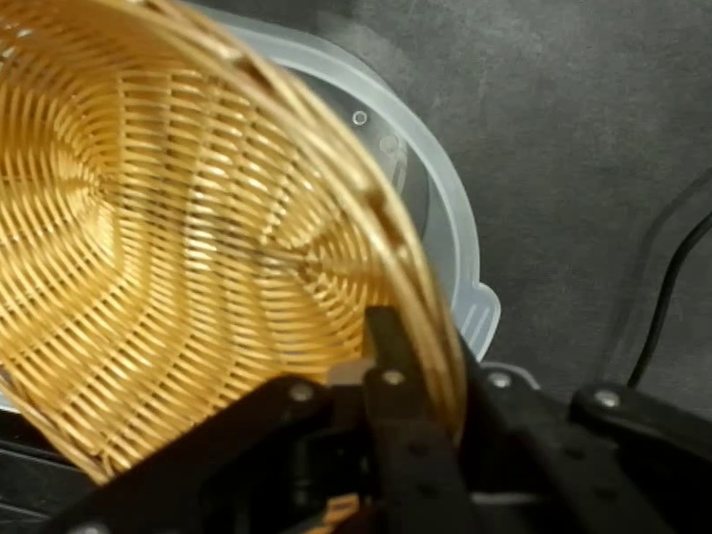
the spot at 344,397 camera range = 13 cm
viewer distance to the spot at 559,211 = 30 cm
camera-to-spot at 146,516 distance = 9 cm
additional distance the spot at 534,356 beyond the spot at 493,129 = 6 cm
